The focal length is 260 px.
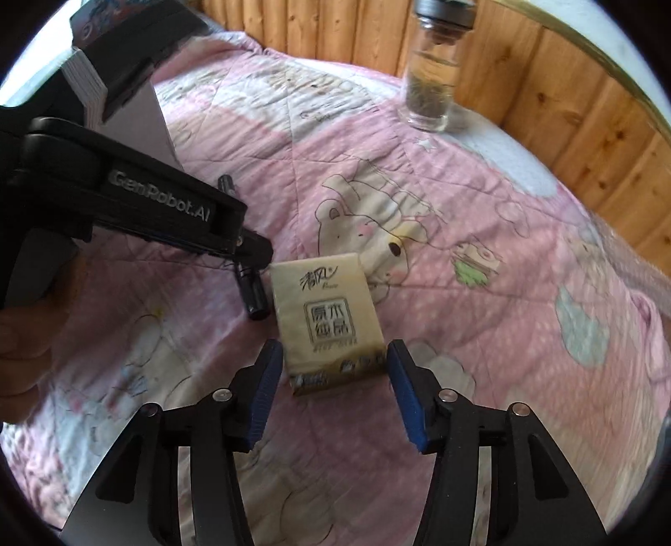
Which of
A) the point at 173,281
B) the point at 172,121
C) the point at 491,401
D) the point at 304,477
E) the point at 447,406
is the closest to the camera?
the point at 447,406

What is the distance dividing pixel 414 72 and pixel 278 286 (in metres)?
0.292

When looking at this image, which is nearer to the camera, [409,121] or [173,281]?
[173,281]

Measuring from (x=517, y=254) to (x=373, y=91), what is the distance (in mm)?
306

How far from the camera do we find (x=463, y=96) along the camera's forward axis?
10.25 inches

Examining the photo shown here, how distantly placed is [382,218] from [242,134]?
186mm

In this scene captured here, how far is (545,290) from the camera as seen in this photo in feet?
0.575

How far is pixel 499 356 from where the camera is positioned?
0.149 m

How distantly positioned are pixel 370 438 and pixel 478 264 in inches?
5.92

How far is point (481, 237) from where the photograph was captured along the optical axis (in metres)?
0.195

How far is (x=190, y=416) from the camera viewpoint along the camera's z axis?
0.068 m

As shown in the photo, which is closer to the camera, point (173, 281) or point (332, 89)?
point (173, 281)

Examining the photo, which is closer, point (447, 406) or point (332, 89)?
point (447, 406)

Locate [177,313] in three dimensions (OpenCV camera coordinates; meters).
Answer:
(-0.104, 0.024, 0.152)

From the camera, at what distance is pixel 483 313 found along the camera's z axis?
0.163 meters

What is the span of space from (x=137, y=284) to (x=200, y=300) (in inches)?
2.43

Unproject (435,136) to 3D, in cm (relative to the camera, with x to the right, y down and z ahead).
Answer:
(12.8, -17.5, 26.7)

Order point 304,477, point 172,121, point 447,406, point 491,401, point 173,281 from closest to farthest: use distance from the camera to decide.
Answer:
1. point 447,406
2. point 304,477
3. point 491,401
4. point 173,281
5. point 172,121

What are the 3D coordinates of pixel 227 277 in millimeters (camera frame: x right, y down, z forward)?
(-71, 0, 166)

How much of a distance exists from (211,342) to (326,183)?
0.500 feet

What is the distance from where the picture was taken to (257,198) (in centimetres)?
20.0

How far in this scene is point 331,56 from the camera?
353 mm

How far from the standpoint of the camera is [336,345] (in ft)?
0.412
